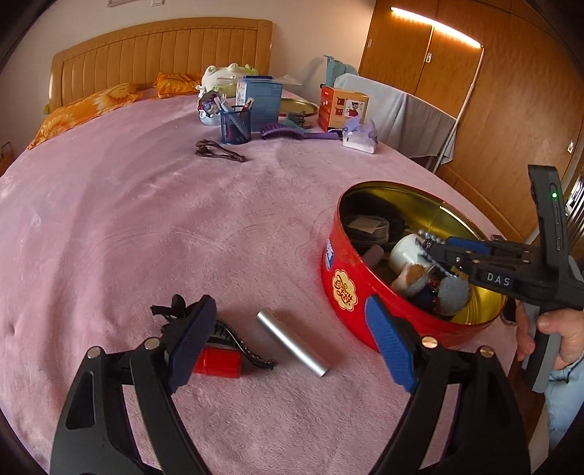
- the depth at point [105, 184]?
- Roughly 31.5cm.
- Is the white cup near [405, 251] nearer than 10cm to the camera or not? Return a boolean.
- False
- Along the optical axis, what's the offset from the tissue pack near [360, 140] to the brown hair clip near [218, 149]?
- Roughly -9.9cm.
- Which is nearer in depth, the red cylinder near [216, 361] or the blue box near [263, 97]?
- The red cylinder is nearer the lens.
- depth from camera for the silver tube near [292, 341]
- Somewhere near 18.7cm.
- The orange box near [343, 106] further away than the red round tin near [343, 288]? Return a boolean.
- True
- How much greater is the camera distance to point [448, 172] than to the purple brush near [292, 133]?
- Point [448, 172] sits 75.7cm further back.
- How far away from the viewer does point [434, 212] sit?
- It's roughly 33.9cm from the lens.
